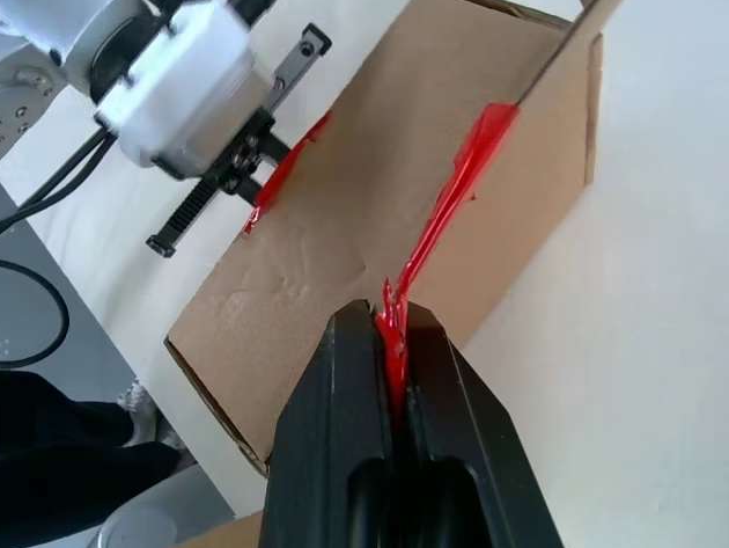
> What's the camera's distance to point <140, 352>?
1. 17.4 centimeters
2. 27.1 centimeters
2. 27.1 centimeters
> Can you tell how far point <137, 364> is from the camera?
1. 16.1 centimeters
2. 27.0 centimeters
2. 27.0 centimeters
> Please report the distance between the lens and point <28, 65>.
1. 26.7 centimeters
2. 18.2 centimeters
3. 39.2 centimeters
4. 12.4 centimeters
2. 18.2 centimeters
